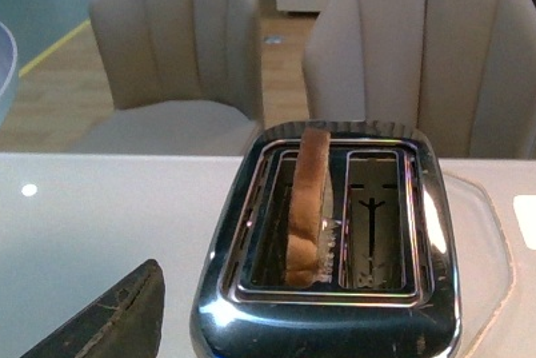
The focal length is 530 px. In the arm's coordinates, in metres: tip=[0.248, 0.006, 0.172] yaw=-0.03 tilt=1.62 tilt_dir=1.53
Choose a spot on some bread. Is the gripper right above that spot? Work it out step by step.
Bread: at (308, 205)
Going straight down, the gripper lands: below the picture
Error right in the picture ≈ -0.029 m
Error up in the picture ≈ 0.196 m
Picture right, in the arm's axes = (cos(yaw), sin(yaw)) = (cos(-0.03), sin(-0.03)) = (1.000, -0.030)
Picture up, in the arm's axes = (-sin(yaw), cos(yaw)) = (0.030, 1.000)
Move = error right × picture right + error up × picture up = -0.029 × (1.000, -0.030) + 0.196 × (0.030, 1.000) = (-0.023, 0.197) m
Goal = tip + move = (0.248, 0.006) + (-0.023, 0.197) = (0.225, 0.203) m
Distance to move = √((-0.023)² + 0.197²) = 0.198 m
Lined up (within 0.02 m)? 0.198 ≥ 0.02, so no
